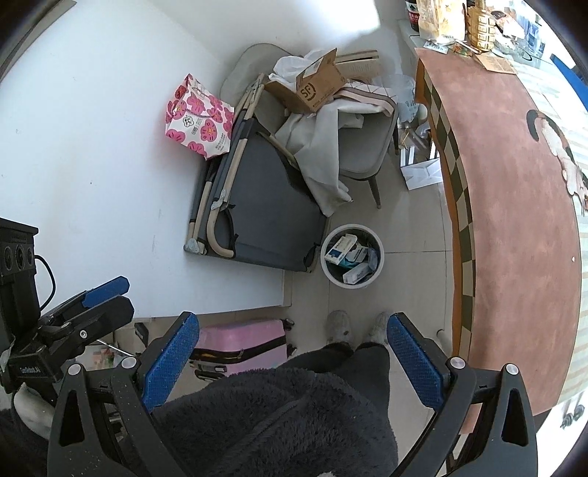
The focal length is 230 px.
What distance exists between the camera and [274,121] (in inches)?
28.36

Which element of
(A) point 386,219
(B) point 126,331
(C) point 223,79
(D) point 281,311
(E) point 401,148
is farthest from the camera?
(B) point 126,331

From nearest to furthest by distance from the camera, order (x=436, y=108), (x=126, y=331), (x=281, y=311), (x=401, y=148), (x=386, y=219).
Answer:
(x=436, y=108) → (x=401, y=148) → (x=386, y=219) → (x=281, y=311) → (x=126, y=331)

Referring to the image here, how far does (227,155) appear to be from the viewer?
0.57m

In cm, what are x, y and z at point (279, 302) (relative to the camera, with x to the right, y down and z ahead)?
(-6.3, 25.7, 108.4)

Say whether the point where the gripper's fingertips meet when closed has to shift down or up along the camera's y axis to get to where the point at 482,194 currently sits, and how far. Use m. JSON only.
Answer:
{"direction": "up", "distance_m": 0.135}

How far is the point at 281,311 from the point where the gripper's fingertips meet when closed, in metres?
1.11

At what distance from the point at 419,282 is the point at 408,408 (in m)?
0.65

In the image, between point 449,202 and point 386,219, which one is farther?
point 386,219

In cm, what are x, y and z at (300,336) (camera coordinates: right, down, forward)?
(4.2, 45.7, 112.8)

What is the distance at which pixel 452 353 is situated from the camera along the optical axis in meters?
0.42

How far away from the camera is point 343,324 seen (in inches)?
38.30

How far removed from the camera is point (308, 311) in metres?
1.13

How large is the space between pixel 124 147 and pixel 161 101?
0.19 m

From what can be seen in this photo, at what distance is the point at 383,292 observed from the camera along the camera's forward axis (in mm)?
991

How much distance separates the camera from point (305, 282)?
116.4 cm

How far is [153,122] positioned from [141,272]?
398 mm

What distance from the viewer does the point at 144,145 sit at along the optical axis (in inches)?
17.60

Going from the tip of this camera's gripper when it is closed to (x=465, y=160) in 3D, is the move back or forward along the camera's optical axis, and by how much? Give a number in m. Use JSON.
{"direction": "forward", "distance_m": 0.179}

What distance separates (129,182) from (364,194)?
40.12 inches

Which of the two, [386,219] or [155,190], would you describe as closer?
[155,190]

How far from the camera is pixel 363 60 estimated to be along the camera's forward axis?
626 millimetres

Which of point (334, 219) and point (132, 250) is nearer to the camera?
point (132, 250)

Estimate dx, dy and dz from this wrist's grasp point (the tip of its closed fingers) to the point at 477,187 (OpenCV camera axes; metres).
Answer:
(0.330, -0.148, 0.166)

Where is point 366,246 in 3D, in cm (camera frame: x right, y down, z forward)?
(29.5, -1.0, 87.8)

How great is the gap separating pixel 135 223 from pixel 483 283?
731mm

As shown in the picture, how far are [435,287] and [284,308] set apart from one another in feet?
2.54
